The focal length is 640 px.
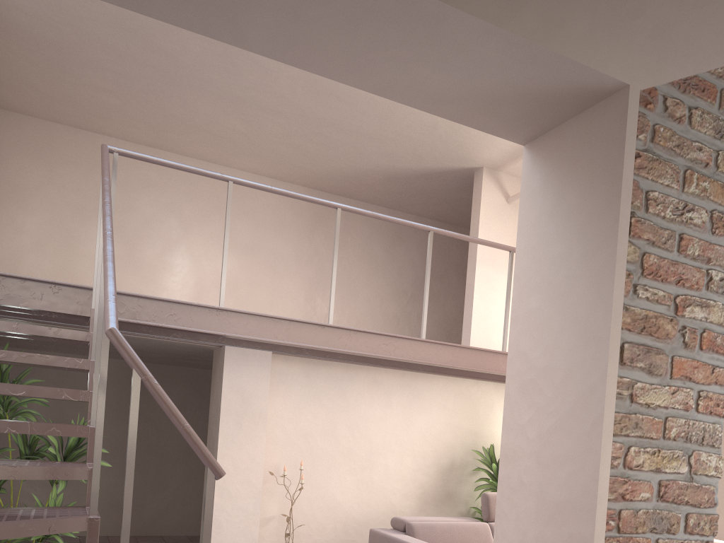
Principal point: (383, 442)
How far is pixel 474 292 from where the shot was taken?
22.0 ft

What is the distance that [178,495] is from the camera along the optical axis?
768 cm

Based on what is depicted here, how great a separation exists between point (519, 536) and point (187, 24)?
1.46 meters

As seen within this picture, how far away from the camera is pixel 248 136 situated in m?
6.39

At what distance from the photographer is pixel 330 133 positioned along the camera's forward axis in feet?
20.3

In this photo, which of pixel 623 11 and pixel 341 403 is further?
pixel 341 403

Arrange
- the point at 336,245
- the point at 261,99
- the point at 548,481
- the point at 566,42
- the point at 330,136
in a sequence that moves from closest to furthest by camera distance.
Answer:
the point at 566,42
the point at 548,481
the point at 336,245
the point at 261,99
the point at 330,136

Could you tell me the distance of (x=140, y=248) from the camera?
22.4 feet

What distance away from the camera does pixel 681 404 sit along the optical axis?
1628 millimetres

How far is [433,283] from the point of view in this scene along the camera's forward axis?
27.7 feet

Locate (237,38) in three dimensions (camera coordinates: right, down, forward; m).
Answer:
(-0.33, -0.90, 1.43)

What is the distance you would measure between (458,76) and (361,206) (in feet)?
22.2

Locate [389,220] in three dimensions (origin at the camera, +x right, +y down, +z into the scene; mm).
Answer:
(46, -1846, 5334)

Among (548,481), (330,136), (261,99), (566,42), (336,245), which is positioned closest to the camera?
(566,42)

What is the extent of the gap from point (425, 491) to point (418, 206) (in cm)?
376

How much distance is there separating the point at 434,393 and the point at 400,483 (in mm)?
964

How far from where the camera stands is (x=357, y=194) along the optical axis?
7707 mm

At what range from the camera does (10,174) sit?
6264 mm

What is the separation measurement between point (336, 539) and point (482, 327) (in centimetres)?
270

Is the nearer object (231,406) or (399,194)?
(231,406)

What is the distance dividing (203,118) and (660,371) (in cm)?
587

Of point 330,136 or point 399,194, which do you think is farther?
point 399,194

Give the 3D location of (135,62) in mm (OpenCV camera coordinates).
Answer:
(-2023, -3097, 5220)
